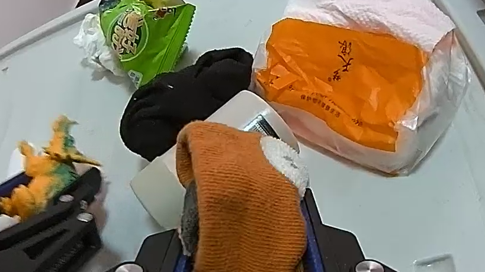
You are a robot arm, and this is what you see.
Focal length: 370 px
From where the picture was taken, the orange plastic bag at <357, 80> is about 19 cm away.
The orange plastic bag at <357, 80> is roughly 5 cm across.
